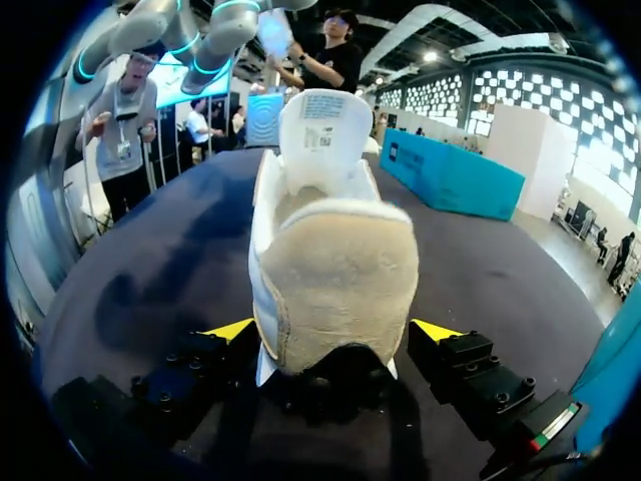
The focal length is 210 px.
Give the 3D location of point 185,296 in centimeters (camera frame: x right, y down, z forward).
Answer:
(-13.9, 4.7, 15.8)

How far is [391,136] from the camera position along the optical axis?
579 mm

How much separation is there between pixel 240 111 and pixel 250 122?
1819mm

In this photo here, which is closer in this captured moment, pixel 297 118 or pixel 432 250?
pixel 297 118

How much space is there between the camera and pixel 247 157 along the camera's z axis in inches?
25.57

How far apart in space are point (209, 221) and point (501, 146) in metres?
6.240

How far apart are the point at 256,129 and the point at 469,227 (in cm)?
325.2

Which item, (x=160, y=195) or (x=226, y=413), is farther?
(x=160, y=195)

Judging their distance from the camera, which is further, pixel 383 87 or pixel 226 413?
pixel 383 87

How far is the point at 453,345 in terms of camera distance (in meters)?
0.069

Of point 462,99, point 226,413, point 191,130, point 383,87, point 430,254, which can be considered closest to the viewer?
point 226,413

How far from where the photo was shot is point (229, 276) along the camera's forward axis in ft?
0.620

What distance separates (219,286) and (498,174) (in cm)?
55.5

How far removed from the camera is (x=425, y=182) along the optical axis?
0.418 meters

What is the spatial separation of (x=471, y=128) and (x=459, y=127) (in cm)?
46.1

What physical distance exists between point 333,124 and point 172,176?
320.4 centimetres

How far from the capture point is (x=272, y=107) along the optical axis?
2.501m

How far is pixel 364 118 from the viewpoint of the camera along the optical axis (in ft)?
0.489

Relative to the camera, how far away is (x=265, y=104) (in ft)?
8.037

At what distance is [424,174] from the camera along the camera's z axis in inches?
16.47

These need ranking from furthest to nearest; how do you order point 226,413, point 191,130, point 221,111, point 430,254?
point 221,111 → point 191,130 → point 430,254 → point 226,413

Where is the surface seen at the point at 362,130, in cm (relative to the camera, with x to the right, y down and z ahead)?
(2.3, -9.6, 15.6)

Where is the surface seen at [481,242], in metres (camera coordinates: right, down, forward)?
(0.259, -0.008, 0.307)
